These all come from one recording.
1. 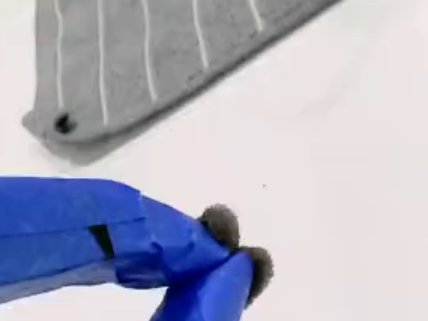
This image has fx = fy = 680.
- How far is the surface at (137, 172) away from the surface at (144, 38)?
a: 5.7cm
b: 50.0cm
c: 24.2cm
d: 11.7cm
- a
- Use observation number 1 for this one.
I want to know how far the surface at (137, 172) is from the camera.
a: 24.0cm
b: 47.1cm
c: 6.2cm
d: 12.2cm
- a
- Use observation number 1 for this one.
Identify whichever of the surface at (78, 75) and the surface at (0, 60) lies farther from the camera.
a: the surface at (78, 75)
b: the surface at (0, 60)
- b
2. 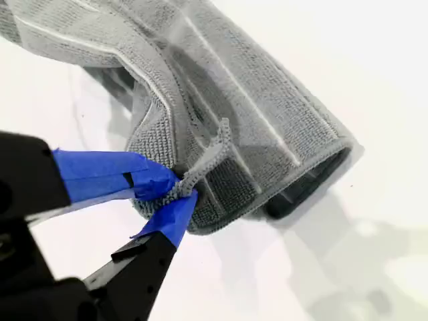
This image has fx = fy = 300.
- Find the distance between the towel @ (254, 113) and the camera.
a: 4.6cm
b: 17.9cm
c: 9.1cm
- b
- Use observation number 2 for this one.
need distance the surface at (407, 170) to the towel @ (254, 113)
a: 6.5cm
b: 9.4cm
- b
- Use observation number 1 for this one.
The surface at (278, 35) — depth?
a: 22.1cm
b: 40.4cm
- a
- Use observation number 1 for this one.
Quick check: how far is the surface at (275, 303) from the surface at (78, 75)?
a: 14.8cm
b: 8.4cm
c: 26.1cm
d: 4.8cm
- a
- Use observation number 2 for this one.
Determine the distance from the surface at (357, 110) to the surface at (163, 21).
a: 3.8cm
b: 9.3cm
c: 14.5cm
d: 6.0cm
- c
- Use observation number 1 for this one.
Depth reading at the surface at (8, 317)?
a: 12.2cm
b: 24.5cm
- b
